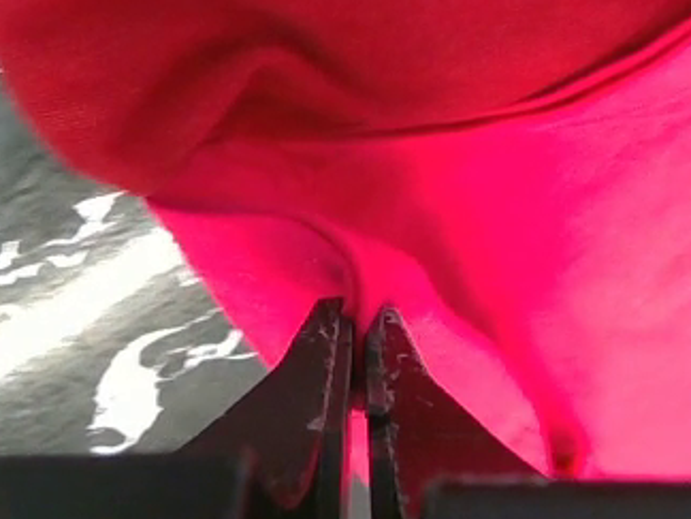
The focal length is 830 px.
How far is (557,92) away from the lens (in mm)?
168

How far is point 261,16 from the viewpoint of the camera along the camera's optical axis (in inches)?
5.45

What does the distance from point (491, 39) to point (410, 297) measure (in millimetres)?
61

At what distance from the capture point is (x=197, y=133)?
14.1cm

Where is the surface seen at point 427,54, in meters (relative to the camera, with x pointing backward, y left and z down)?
(-0.154, -0.015, -0.038)

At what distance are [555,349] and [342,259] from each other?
4.81 inches

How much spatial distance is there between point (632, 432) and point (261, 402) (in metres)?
0.244

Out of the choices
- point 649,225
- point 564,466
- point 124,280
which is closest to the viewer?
point 124,280

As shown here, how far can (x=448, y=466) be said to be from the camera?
79 mm

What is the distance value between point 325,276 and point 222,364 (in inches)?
2.47

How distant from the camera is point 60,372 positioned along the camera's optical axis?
0.196 metres

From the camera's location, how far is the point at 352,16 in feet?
0.475

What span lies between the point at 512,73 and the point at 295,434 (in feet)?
0.333

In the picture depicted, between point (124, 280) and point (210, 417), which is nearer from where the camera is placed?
point (124, 280)

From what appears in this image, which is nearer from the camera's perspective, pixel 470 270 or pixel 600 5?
pixel 600 5

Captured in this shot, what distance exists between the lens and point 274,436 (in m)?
0.088

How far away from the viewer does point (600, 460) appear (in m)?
0.308

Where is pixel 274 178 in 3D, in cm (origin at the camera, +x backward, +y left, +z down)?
(-16.1, 1.4, -1.6)

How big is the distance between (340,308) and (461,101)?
0.052 m

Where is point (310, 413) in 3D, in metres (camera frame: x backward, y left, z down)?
(-0.094, 0.004, 0.017)

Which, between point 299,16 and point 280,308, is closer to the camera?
point 299,16

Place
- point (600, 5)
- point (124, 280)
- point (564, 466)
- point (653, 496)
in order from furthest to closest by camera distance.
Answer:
point (564, 466) → point (124, 280) → point (600, 5) → point (653, 496)

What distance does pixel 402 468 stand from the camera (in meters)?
0.078
